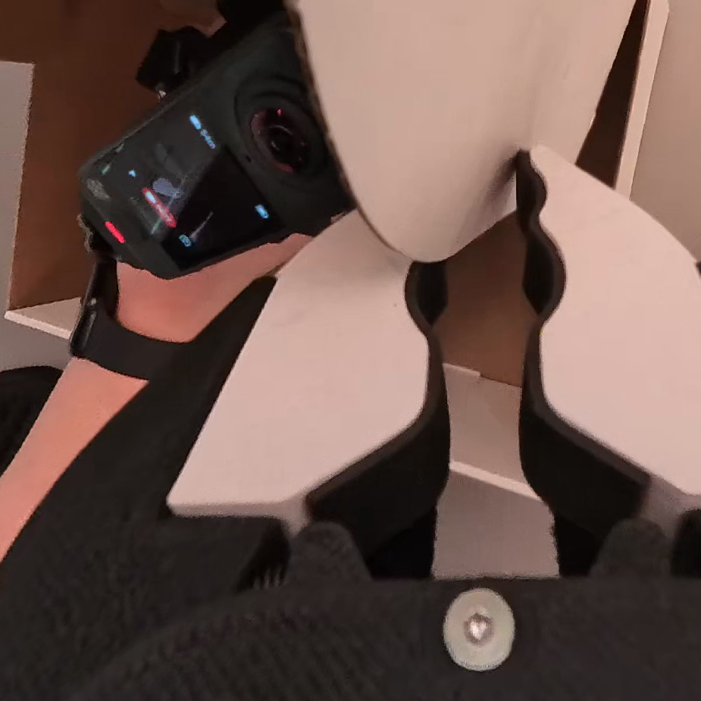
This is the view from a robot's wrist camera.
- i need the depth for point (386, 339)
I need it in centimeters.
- roughly 8.6 cm
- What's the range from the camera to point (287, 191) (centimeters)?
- roughly 13.4 cm
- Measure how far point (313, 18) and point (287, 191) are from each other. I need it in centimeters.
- roughly 7.4 cm
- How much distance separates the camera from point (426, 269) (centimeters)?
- roughly 10.2 cm
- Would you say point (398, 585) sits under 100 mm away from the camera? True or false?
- true
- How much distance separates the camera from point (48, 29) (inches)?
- roughly 12.5 in
